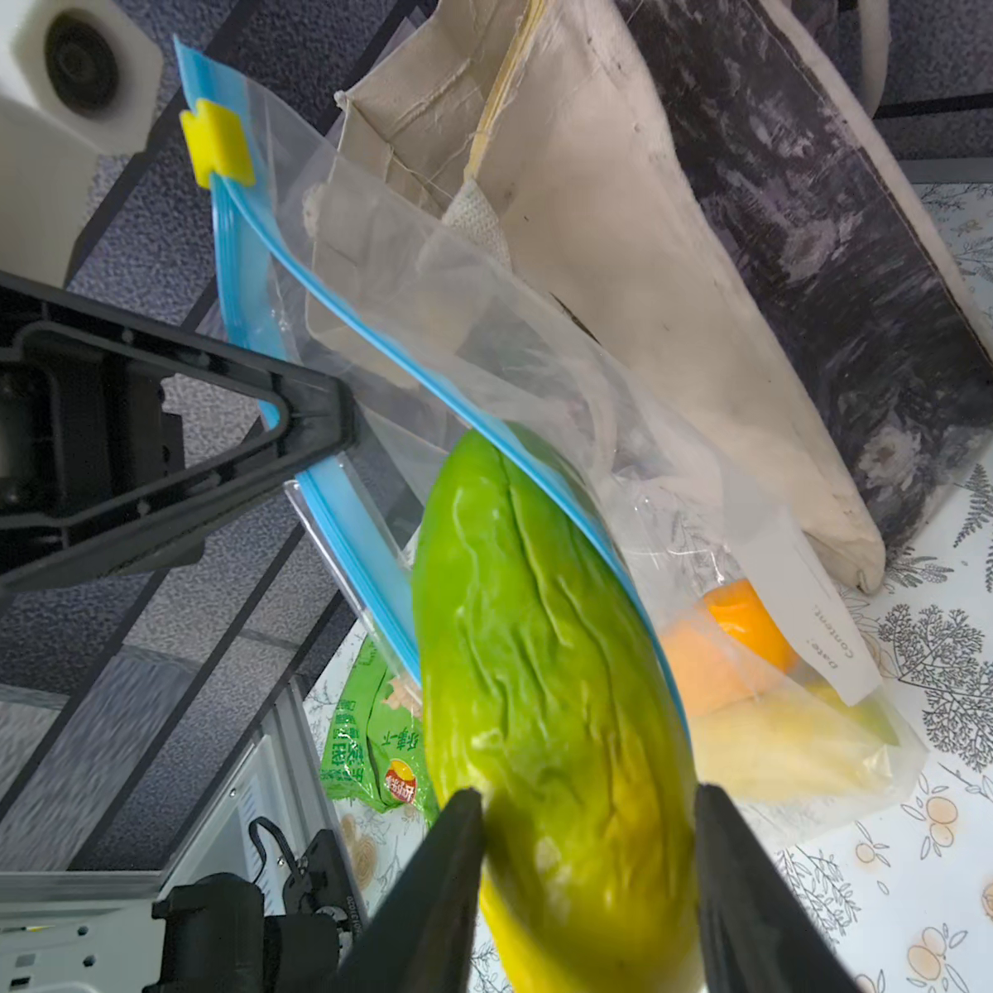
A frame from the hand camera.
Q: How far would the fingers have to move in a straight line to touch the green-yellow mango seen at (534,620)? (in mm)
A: 32
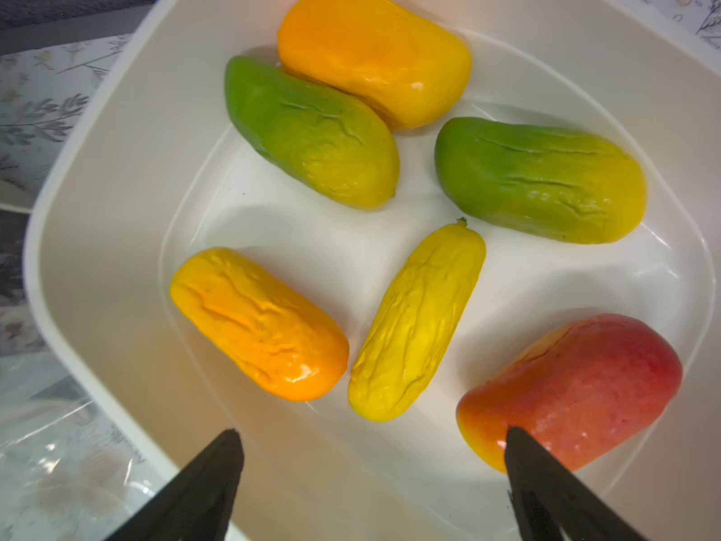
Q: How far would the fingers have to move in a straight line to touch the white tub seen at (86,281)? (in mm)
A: 181
